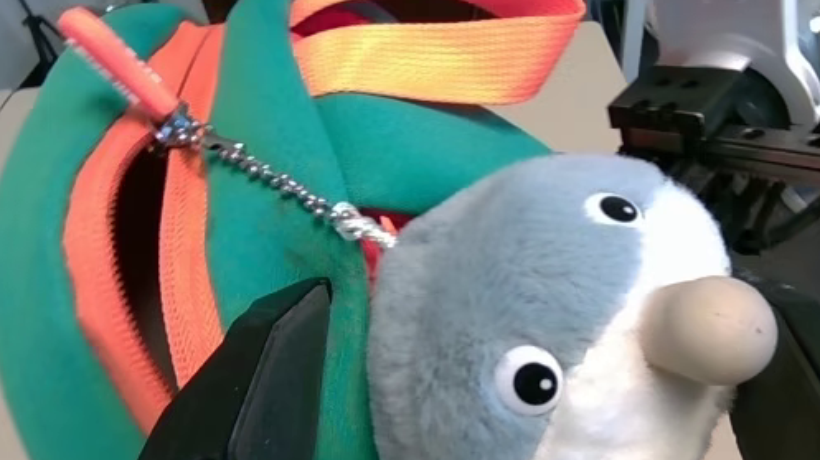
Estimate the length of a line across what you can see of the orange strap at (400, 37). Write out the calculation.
Real span ≈ 6.2 cm
Edge pixels: (304, 37), (570, 37)
Span in the image = 570 - 304 = 266 px
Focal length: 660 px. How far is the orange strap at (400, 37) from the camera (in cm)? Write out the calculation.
Distance from the camera = focal length · real span / span in the image = 660 · 6.2 / 266 = 15.4 cm
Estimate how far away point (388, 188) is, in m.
0.138
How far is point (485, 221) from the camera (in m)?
0.116
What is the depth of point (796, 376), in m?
0.085
